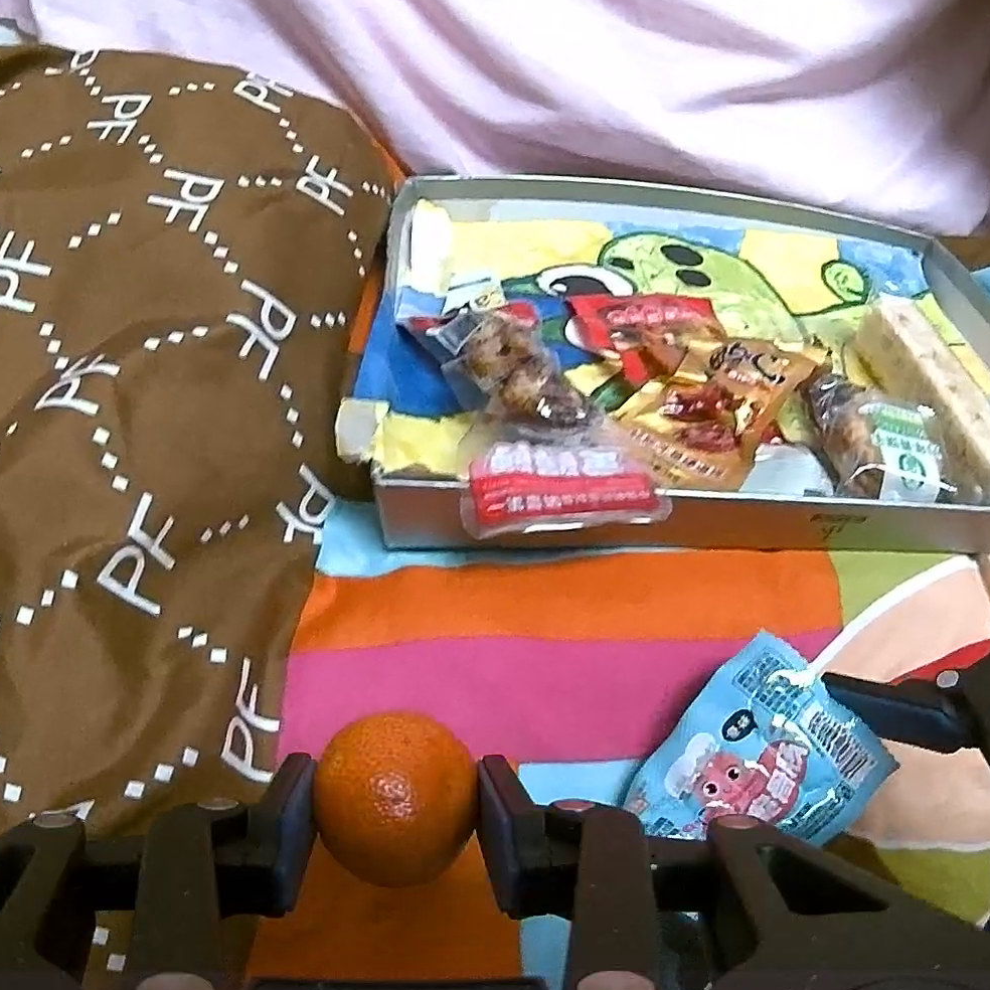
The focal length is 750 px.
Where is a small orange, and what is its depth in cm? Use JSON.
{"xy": [394, 799], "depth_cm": 13.1}
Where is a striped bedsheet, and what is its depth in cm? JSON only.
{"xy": [540, 606], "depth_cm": 24.9}
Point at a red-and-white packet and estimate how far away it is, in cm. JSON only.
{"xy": [555, 495], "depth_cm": 22.7}
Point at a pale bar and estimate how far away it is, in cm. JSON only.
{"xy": [943, 394], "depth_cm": 25.7}
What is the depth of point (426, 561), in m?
0.269
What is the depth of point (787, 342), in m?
0.330
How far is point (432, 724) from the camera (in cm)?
14.5
